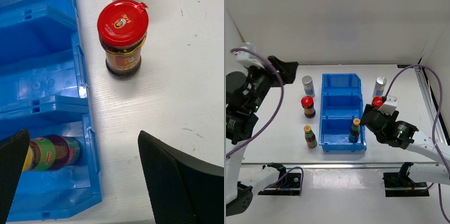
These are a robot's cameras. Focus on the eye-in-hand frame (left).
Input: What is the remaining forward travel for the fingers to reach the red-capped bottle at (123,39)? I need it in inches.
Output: 5.3 in
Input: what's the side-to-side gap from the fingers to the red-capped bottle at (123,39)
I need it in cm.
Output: 4.5 cm right
